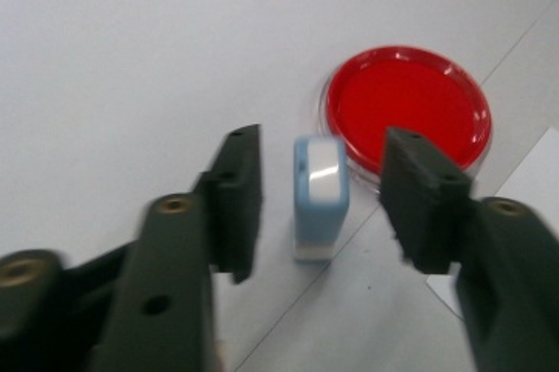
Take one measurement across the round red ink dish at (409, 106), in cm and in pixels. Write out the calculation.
True size ≈ 7.7 cm
Edge pixels: (327, 123), (485, 98)
Apparent size = √((485 − 327)² + (123 − 98)²) = 160 px
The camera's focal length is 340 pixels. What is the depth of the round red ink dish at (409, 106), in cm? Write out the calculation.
Depth = focal length × true size ÷ apparent size = 340 × 7.7 ÷ 160 = 16.4 cm
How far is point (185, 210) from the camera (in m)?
0.073
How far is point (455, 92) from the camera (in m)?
0.162
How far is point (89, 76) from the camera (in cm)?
17.7
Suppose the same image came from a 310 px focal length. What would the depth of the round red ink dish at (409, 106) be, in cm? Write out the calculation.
Depth = focal length × true size ÷ apparent size = 310 × 7.7 ÷ 160 = 14.9 cm
